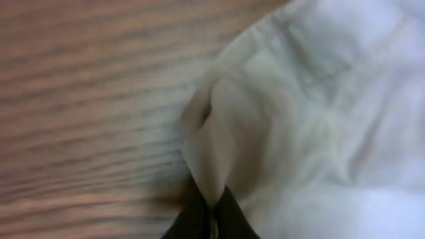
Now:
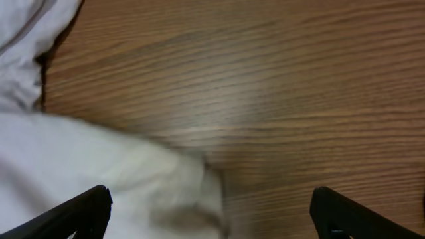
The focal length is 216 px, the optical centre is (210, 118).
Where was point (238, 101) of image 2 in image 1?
[132, 135]
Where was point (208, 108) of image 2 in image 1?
[61, 155]
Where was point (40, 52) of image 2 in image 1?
out of view
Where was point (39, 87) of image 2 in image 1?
out of view
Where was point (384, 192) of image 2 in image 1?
out of view
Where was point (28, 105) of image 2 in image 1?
out of view
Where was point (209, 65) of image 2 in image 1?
[58, 45]
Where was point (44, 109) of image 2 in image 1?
out of view
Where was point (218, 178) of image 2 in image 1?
out of view
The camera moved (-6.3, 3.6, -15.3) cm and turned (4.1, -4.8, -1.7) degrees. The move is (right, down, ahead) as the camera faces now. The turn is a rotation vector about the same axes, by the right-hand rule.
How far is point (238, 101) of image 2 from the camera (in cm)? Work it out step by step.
In image 1: (132, 135)
Lens distortion: small
Without the rotation = (132, 135) rotated by (-4.1, 4.8, 1.7) degrees = (151, 148)
Parallax in x = 151 - 238 = -87 px
Pixels from centre = 151 - 210 = -59 px
Depth = (focal length · move right - pixels from centre · move ahead) / parallax = (216 · (-6.3) - (-59) · (-15.3)) / (-87) = (-1360.8 - 902.7) / (-87) = -2263.5 / (-87) = 26.0 cm
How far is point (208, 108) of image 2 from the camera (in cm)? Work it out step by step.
In image 1: (61, 155)
Lens distortion: small
Without the rotation = (61, 155) rotated by (-4.1, 4.8, 1.7) degrees = (83, 165)
Parallax in x = 83 - 208 = -125 px
Pixels from centre = 83 - 210 = -127 px
Depth = (focal length · move right - pixels from centre · move ahead) / parallax = (216 · (-6.3) - (-127) · (-15.3)) / (-125) = (-1360.8 - 1943.1) / (-125) = -3303.9 / (-125) = 26.4 cm
